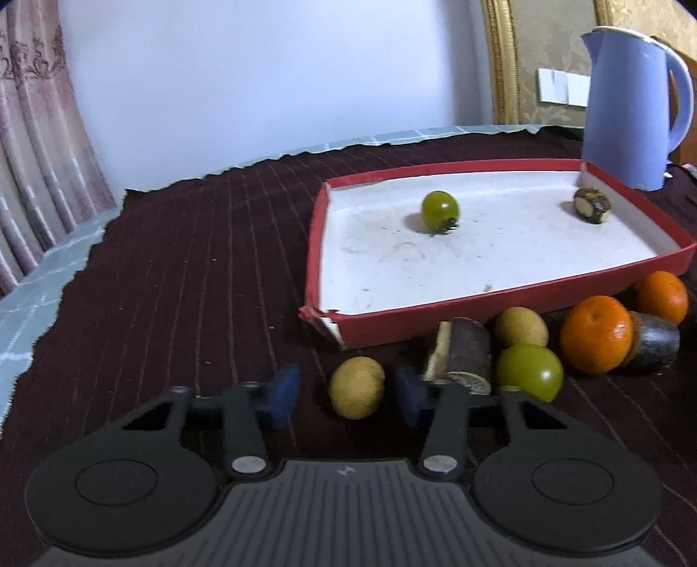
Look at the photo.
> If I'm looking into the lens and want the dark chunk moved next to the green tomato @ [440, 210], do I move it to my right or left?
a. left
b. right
b. right
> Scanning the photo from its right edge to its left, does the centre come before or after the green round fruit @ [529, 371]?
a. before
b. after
b. after
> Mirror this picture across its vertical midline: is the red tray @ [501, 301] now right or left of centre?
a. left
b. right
a. left
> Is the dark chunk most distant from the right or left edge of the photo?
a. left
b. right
a. left
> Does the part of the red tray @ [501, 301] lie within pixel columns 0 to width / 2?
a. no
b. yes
a. no
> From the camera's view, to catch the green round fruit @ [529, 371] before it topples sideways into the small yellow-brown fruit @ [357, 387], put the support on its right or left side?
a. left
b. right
a. left
